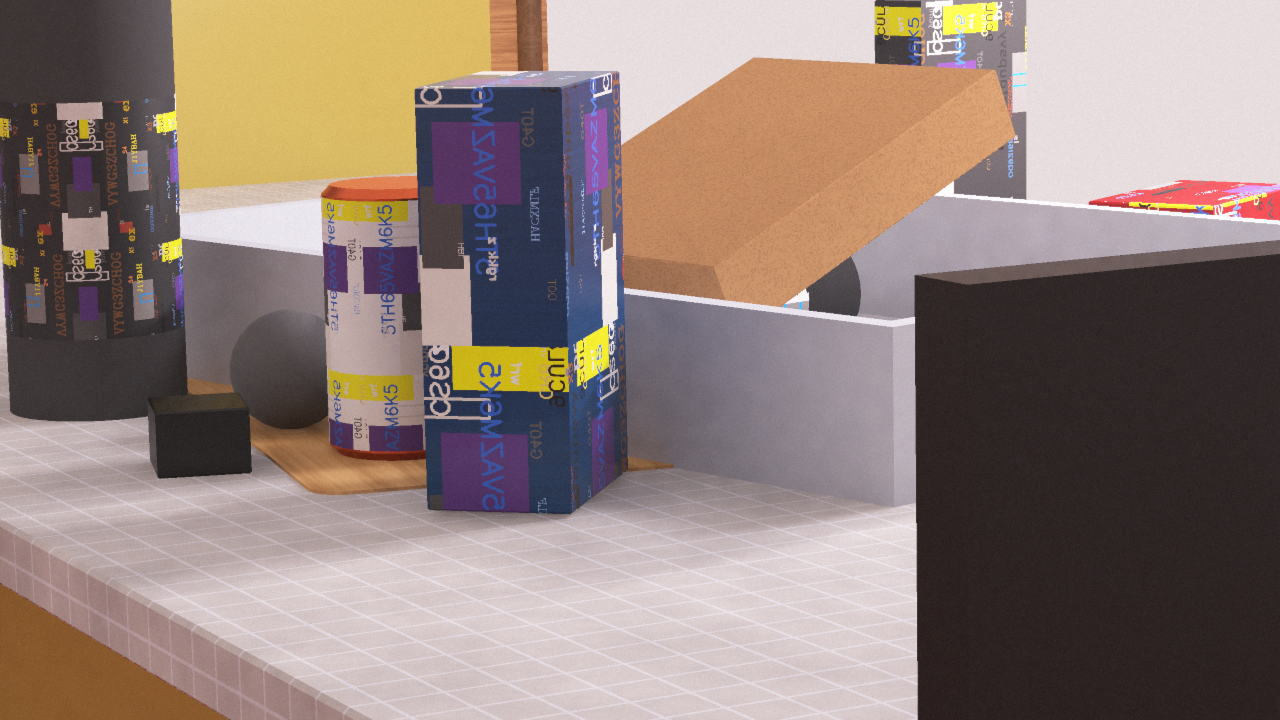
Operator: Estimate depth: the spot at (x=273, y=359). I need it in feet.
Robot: 4.9 ft
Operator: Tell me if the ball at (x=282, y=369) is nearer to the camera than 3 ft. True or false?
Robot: False
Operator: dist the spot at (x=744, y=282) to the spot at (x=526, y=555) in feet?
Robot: 0.9 ft
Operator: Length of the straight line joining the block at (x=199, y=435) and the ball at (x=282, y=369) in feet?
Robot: 0.3 ft
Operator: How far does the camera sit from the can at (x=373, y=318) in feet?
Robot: 4.7 ft
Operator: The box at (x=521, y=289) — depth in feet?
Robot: 4.3 ft
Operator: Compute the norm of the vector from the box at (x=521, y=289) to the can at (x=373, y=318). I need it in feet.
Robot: 0.5 ft
